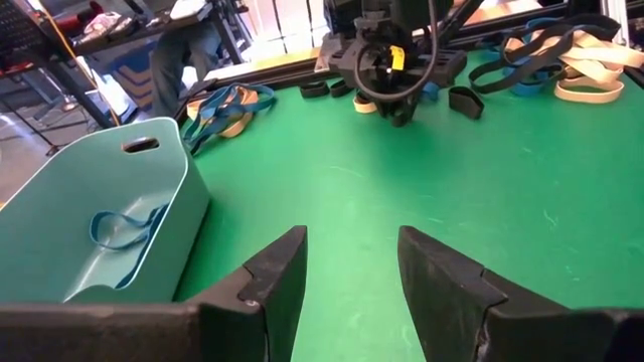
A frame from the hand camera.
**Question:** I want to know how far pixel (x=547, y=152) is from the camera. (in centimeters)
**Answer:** Approx. 36.4 centimeters.

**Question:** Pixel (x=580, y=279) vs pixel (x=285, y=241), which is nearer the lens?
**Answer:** Pixel (x=285, y=241).

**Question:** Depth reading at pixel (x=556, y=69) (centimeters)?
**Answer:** Approx. 42.1 centimeters.

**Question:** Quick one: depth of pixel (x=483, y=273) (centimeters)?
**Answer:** Approx. 7.0 centimeters.

